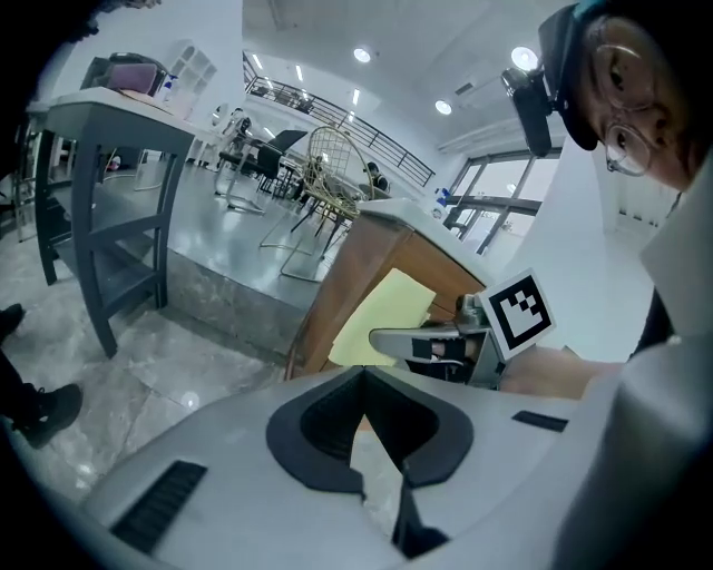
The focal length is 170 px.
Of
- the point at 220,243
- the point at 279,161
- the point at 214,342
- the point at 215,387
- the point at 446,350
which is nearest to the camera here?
the point at 446,350

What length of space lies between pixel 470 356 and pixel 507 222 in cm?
424.5

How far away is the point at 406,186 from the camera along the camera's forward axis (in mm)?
5380

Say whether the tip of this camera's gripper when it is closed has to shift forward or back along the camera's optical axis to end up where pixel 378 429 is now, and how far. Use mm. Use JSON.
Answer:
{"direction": "back", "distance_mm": 23}

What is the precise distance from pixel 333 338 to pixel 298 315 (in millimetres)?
469

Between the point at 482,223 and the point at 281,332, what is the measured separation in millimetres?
4577

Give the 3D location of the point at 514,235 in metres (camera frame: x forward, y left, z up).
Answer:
(2.544, -3.001, 0.962)

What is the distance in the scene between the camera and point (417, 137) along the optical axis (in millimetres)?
4606

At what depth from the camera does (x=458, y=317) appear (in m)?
0.169

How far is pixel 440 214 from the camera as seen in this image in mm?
508

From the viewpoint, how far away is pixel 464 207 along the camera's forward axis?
13.532ft

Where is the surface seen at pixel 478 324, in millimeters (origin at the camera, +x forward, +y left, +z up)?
(134, -108, -37)

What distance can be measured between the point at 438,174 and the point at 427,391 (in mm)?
7153

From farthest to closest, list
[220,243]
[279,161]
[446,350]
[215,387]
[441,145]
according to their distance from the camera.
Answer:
1. [441,145]
2. [279,161]
3. [220,243]
4. [215,387]
5. [446,350]

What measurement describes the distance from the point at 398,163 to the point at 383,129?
1.271 m

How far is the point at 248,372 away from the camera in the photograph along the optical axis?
580mm

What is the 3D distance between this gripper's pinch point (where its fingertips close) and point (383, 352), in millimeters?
79

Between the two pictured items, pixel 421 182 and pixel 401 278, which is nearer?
pixel 401 278

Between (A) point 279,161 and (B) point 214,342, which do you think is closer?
(B) point 214,342

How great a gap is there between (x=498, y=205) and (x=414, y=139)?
12.549ft

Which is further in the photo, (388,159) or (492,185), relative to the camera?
(388,159)

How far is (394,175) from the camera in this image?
5.244 meters

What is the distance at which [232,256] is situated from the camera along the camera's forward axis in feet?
2.260

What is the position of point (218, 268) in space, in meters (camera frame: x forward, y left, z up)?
(0.569, 0.578, 0.064)

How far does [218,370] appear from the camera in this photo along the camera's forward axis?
507mm

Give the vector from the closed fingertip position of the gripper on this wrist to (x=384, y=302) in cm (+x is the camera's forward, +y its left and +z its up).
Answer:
(8.4, -2.1, 3.3)

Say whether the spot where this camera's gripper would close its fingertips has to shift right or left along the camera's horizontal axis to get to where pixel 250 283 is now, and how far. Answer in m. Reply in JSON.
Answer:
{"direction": "left", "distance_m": 0.456}
